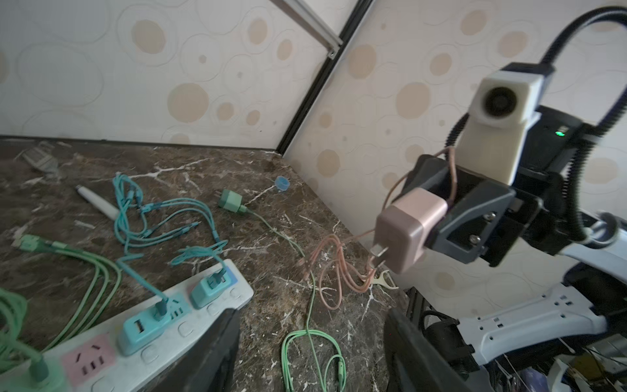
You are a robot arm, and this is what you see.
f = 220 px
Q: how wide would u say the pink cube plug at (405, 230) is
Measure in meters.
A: 0.032 meters
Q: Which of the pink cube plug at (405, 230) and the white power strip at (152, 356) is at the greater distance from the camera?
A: the white power strip
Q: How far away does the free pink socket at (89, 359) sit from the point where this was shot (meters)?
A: 0.223 meters
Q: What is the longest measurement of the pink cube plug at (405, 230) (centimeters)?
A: 5.6 centimeters
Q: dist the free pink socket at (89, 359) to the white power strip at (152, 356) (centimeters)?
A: 5.5 centimeters
